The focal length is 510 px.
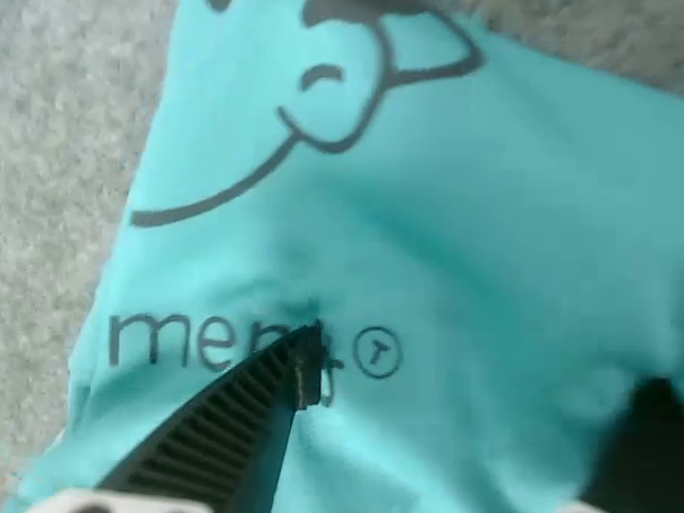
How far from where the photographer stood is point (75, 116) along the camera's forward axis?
13.6 centimetres

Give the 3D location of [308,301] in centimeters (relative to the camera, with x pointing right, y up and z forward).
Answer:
(-0.8, -1.1, 12.0)

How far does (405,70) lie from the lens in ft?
0.34

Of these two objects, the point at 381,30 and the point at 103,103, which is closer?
the point at 381,30

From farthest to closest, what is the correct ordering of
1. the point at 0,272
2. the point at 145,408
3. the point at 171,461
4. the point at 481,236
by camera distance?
the point at 0,272, the point at 145,408, the point at 481,236, the point at 171,461

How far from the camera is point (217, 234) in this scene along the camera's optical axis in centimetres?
12.3

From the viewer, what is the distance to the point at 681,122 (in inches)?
3.72

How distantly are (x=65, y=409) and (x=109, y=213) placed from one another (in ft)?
0.21

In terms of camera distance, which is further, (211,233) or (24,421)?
(24,421)

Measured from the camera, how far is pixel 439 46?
0.333 ft

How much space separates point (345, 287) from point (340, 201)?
0.064 ft

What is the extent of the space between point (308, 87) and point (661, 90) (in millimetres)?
70

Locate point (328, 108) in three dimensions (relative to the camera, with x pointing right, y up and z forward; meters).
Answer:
(-0.003, 0.032, 0.111)

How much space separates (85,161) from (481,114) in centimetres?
10.3

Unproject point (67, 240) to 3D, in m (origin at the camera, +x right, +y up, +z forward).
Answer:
(-0.077, 0.004, 0.145)

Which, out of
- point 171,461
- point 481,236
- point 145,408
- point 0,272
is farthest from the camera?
point 0,272

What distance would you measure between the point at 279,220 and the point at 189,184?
0.078 ft

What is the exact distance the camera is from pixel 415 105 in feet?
0.34

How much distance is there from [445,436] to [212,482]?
0.05m

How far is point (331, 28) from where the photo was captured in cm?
10.7

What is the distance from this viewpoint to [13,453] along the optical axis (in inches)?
6.69

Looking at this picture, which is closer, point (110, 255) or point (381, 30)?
point (381, 30)

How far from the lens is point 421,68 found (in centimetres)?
10.3
